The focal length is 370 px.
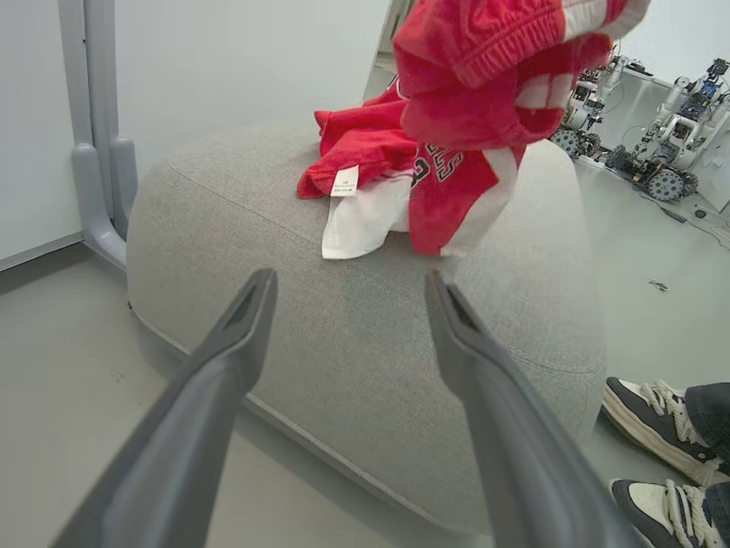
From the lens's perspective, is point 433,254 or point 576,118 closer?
point 433,254

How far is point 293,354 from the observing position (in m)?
0.37

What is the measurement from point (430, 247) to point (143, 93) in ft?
1.93

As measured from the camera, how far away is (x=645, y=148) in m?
2.58

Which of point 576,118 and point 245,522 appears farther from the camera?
point 576,118

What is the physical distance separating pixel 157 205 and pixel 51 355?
0.32 metres

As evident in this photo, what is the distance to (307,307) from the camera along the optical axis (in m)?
0.35

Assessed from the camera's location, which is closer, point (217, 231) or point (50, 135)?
point (217, 231)

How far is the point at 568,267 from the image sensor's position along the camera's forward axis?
0.41 meters

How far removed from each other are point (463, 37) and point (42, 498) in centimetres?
58.1

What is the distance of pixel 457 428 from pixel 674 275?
5.893ft

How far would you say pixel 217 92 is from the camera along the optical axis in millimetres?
741

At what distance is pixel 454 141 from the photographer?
229mm

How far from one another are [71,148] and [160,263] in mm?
315

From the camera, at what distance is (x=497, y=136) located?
0.715 feet

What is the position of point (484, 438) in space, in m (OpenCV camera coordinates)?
(0.023, 0.032, 0.075)

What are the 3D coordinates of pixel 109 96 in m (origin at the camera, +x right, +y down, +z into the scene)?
(-0.405, -0.282, 0.547)

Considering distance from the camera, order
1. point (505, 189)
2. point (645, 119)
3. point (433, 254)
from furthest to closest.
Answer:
point (645, 119) → point (433, 254) → point (505, 189)

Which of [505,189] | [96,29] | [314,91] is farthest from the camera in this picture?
[314,91]

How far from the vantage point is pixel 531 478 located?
0.06m

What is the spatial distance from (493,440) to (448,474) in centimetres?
33.1

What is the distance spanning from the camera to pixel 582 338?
33.9 cm

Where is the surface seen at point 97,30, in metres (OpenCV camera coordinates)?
(-0.384, -0.352, 0.486)
